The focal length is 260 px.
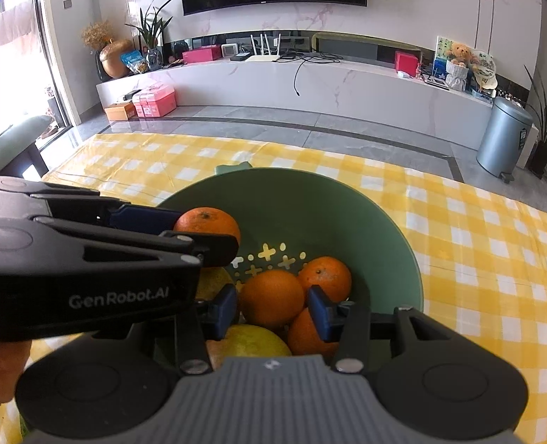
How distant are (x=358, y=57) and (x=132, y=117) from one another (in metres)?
1.66

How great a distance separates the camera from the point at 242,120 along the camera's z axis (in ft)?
4.70

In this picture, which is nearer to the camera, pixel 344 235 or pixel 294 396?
pixel 294 396

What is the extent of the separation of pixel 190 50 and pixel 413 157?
165.3 cm

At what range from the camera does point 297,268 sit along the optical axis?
23.8 cm

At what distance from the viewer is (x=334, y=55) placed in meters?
1.42

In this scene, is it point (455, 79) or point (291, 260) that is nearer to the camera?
point (291, 260)

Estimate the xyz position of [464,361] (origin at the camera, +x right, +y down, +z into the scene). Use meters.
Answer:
(0.051, 0.037, 0.049)

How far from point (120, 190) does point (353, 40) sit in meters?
1.62

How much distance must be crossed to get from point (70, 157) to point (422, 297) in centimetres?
67.4

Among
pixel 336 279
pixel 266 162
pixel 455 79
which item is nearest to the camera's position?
pixel 336 279

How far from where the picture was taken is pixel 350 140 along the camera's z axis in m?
1.23

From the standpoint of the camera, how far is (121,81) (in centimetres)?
169.3

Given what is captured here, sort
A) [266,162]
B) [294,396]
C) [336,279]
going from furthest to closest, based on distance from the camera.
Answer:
[266,162] > [336,279] > [294,396]

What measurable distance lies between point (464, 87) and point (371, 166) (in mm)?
1421

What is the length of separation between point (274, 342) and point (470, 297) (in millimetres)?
202

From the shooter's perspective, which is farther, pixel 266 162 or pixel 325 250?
pixel 266 162

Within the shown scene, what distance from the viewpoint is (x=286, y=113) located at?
1.47 meters

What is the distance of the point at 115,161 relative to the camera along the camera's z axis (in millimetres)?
412

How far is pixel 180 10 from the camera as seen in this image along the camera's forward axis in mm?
1377

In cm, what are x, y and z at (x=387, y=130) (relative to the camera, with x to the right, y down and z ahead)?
(63.0, -50.8, 130.2)

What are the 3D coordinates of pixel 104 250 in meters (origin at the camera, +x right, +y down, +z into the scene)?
(-0.050, 0.008, 0.066)

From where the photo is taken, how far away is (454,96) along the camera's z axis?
3.477 ft
